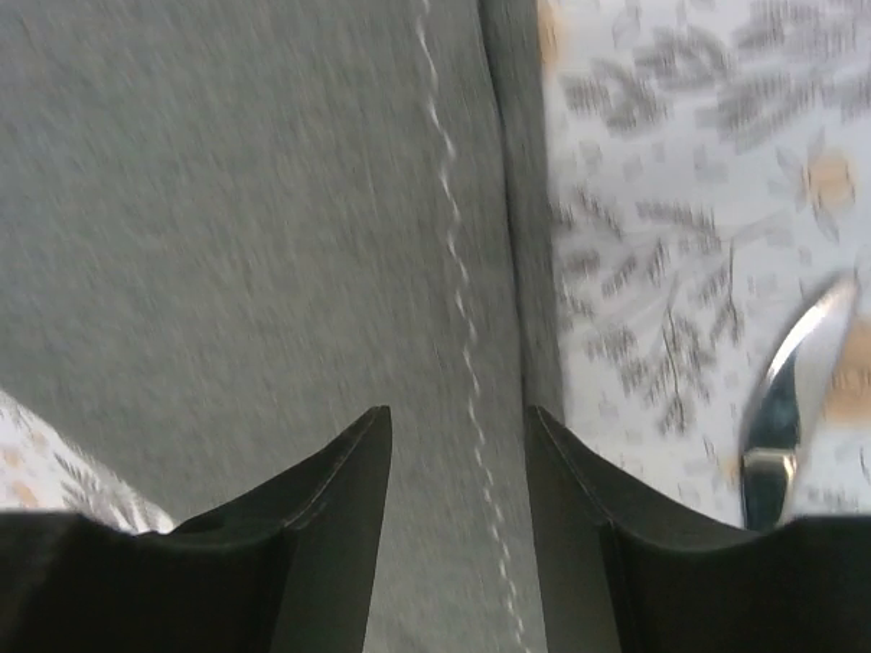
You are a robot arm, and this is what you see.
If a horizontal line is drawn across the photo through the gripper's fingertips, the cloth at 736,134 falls above it.
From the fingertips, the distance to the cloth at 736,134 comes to 12.2 cm.
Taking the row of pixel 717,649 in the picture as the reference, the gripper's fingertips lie above it.
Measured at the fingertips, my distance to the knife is 13.0 cm.
